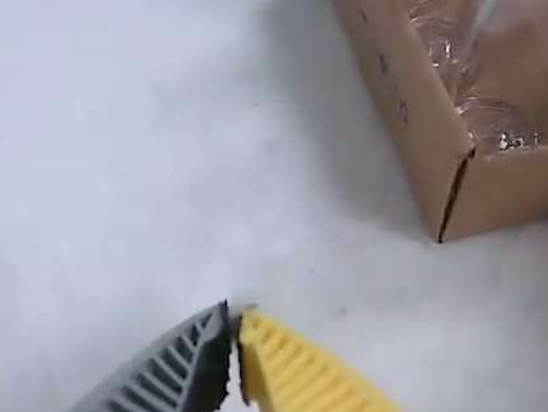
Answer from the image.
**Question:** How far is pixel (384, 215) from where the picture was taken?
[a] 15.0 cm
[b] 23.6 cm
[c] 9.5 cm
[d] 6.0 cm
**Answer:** [b] 23.6 cm

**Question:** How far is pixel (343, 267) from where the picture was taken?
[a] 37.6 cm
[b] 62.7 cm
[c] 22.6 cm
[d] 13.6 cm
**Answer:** [c] 22.6 cm

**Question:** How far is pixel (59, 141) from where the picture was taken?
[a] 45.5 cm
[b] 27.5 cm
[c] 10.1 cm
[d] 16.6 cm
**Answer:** [b] 27.5 cm

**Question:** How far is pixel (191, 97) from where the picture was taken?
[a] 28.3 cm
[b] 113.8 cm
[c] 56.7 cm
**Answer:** [a] 28.3 cm

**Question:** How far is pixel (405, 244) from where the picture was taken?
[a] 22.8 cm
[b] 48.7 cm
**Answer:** [a] 22.8 cm

